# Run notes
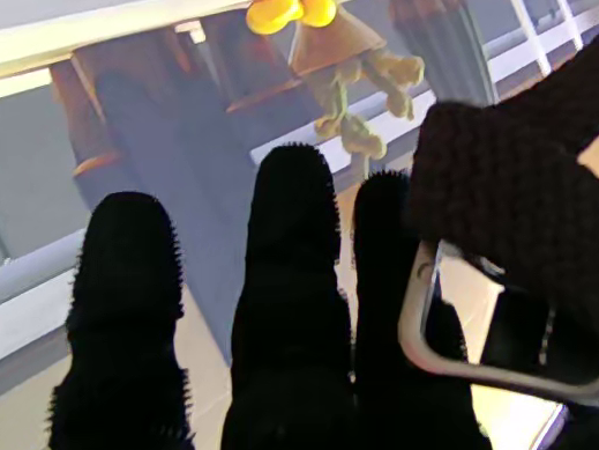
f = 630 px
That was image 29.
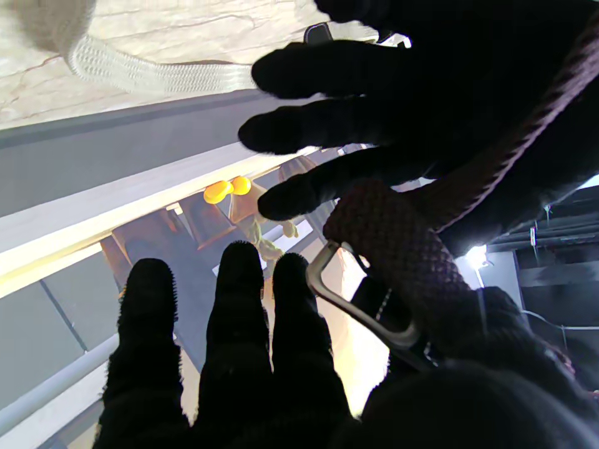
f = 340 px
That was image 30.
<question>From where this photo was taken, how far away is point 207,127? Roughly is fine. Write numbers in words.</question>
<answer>fifty-four centimetres</answer>
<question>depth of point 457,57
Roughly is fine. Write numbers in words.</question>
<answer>fourteen centimetres</answer>
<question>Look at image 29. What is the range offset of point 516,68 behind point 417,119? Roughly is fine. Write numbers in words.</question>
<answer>twelve centimetres</answer>
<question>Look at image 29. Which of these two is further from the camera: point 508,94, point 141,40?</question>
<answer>point 508,94</answer>
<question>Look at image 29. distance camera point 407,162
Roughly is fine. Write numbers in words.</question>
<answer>fifty-seven centimetres</answer>
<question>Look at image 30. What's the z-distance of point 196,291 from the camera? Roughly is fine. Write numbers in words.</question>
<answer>forty-four centimetres</answer>
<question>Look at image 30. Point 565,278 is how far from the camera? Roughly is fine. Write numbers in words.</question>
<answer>three hundred nineteen centimetres</answer>
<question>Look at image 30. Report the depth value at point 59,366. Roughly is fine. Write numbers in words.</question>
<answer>thirty-two centimetres</answer>
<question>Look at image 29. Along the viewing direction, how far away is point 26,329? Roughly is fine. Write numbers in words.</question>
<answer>thirty-eight centimetres</answer>
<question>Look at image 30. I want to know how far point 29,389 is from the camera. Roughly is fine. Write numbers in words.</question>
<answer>thirty centimetres</answer>
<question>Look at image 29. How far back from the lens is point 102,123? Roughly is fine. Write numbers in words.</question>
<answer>forty-two centimetres</answer>
